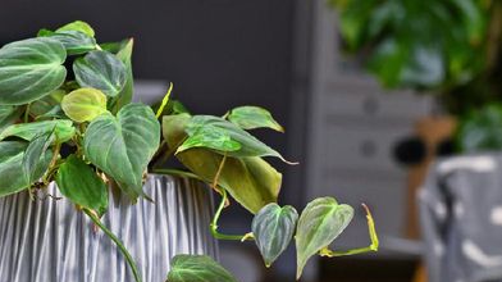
### Tell me how far into the scene the green leaf with reddish edge at (236, 176) sits, measured from the camera. Answer in feet. No need to be exact.
The green leaf with reddish edge at (236, 176) sits about 4 feet away.

### Estimate the distance between the camera and the gray ceramic pot. Answer in feet. No need to be exact.
It's about 4 feet away.

